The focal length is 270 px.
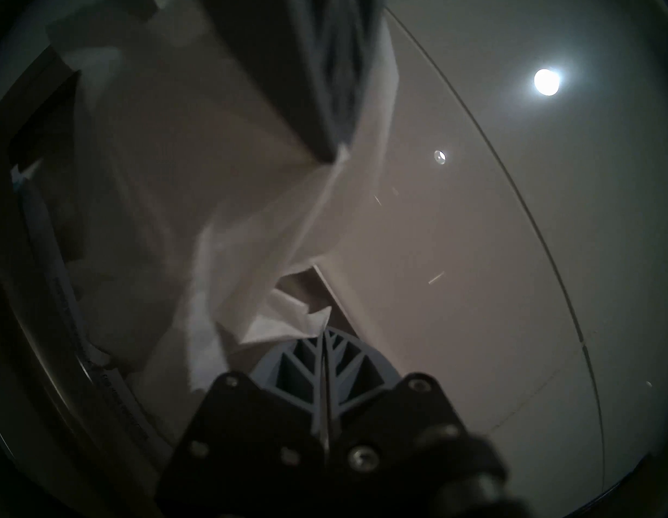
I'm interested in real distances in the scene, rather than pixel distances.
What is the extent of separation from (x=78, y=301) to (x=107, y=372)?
4.1 centimetres

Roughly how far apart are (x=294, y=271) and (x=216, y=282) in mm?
36

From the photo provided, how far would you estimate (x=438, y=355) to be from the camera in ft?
0.452

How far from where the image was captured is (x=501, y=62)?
145 millimetres

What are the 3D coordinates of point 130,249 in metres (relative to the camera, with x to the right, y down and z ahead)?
(-0.103, -0.005, 0.121)

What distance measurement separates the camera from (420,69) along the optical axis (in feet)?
0.457

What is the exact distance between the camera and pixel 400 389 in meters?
0.062

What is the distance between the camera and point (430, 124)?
139 millimetres

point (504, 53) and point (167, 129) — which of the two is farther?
point (504, 53)

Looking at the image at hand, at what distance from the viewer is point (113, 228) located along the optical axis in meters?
0.121

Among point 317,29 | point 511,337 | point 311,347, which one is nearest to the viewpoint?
point 317,29

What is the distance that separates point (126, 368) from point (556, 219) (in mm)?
260

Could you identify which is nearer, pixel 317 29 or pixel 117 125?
pixel 317 29

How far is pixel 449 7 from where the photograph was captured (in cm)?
14.2

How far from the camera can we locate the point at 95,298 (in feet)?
0.390

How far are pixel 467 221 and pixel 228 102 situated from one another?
0.461 ft

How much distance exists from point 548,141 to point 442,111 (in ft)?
0.254

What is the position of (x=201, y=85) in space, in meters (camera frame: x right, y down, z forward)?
(-0.068, -0.089, 0.121)

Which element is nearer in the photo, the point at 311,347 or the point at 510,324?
the point at 311,347

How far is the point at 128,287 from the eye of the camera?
122 millimetres

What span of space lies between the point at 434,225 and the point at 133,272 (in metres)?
0.158

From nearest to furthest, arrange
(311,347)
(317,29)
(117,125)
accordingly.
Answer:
(317,29), (311,347), (117,125)

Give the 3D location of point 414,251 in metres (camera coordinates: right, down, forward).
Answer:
(0.042, -0.004, 0.137)
